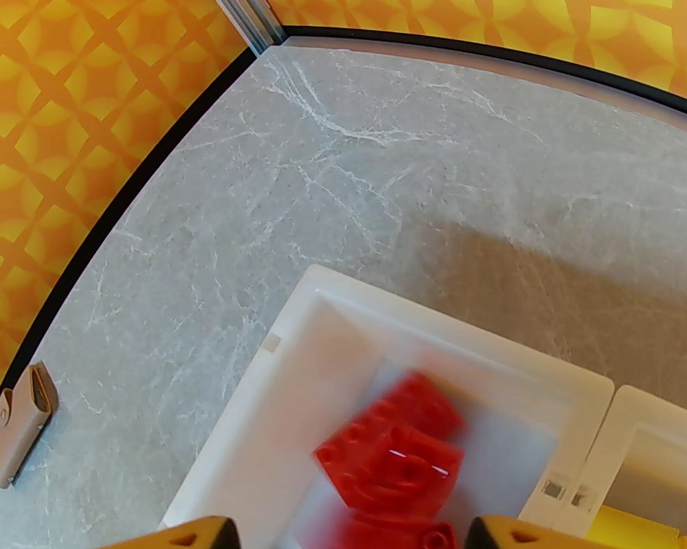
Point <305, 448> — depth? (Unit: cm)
21 centimetres
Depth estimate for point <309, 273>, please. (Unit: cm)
18 centimetres
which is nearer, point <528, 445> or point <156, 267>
point <528, 445>
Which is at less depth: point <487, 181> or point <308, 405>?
point <308, 405>
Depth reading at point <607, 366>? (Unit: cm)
19 centimetres
